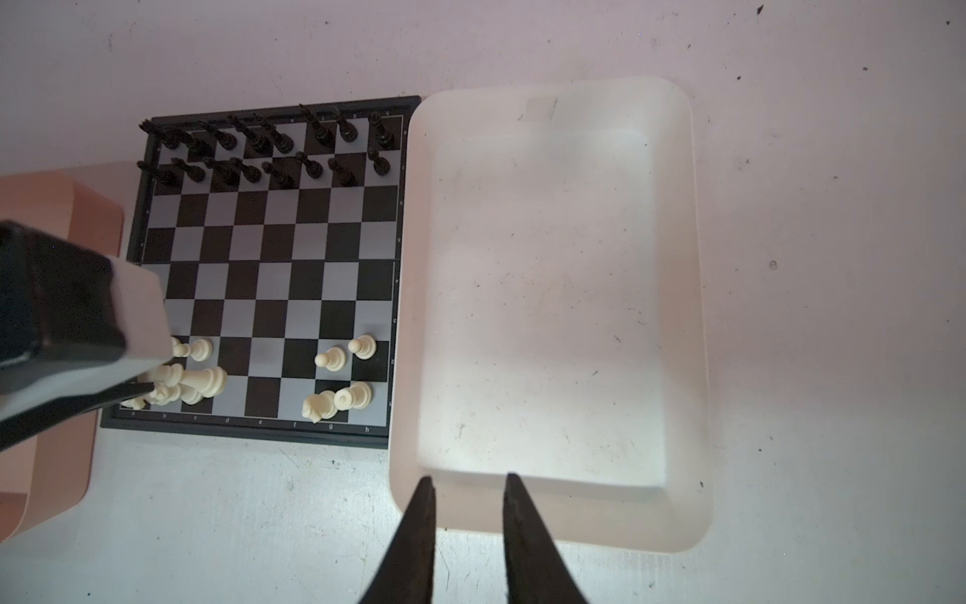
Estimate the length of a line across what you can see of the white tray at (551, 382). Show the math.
Real size: about 18.9 cm
Edges: (398, 327), (701, 312)
Size in the image = sqrt((701 - 398)^2 + (327 - 312)^2) = 303 px
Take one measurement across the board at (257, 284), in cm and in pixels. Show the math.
Real size: about 24.7 cm
Edges: (244, 436), (274, 108)
Size in the image = sqrt((274 - 244)^2 + (436 - 108)^2) = 329 px
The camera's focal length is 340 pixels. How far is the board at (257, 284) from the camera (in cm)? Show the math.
Distance = focal length * real size / size in the image = 340 * 24.7 / 329 = 25.5 cm
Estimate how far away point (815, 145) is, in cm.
24.0
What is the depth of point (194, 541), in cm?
26.5
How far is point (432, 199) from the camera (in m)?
0.273
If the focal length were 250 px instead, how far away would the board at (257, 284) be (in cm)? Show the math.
Distance = focal length * real size / size in the image = 250 * 24.7 / 329 = 18.8 cm
